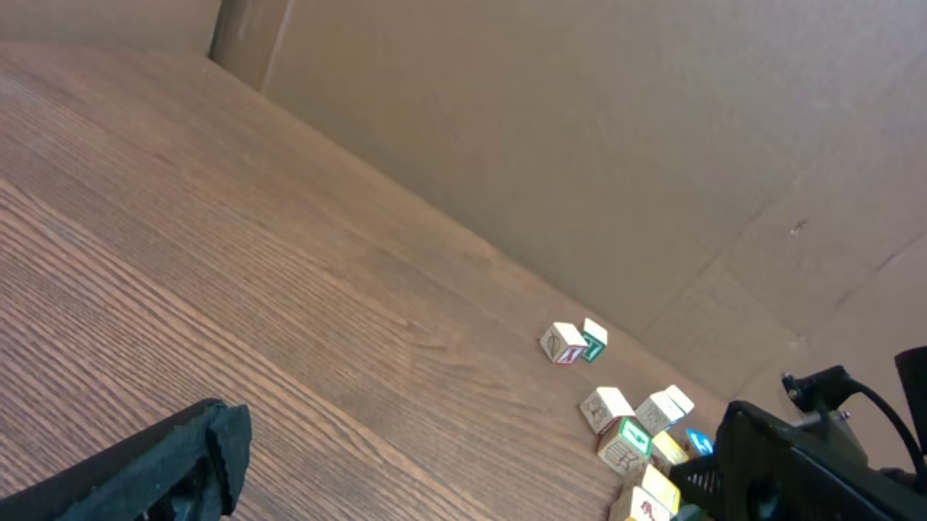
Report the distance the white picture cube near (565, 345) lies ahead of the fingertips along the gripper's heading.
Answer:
The forward distance from the fingertips along the tool axis to the white picture cube near (565, 345) is 31.3cm.
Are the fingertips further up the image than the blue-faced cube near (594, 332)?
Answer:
No.
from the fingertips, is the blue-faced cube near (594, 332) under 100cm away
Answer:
yes
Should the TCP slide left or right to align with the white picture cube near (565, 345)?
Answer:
For alignment with the white picture cube near (565, 345), the direction of travel is right.
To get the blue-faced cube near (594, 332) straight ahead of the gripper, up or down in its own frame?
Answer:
To aim directly at the blue-faced cube near (594, 332), the end effector must shift, in its own frame, down.
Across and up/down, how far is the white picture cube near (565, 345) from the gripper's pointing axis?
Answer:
To line the gripper up with the white picture cube near (565, 345) in its own frame, it should move 10.0cm to the right and 20.8cm down.
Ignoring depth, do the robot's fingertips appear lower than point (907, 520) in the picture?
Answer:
No.
